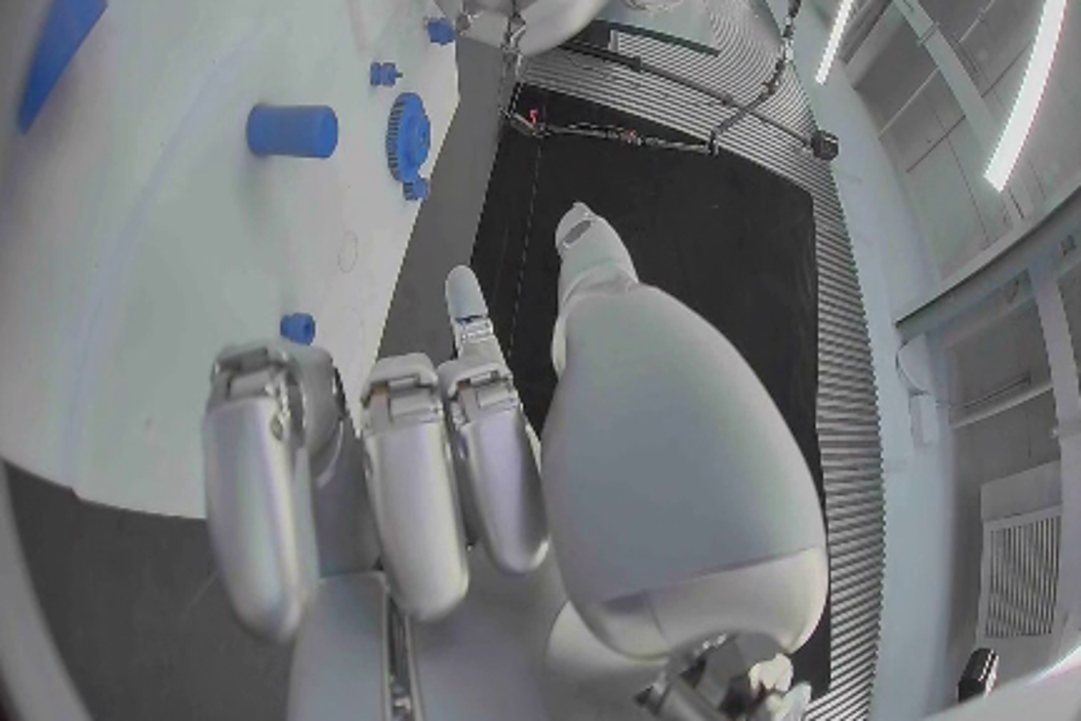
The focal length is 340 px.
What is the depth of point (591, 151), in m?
1.079
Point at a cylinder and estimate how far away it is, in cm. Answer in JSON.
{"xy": [301, 131], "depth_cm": 8.9}
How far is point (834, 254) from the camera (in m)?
1.339
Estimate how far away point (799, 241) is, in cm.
120.8
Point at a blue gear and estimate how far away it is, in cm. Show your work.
Pixel: (406, 141)
Opposite edges: (407, 93), (407, 199)
Size in the image = 199 − 93 = 106 px
True size ≈ 7.6 cm
Depth = focal length × true size ÷ size in the image = 340 × 7.6 ÷ 106 = 24.4 cm
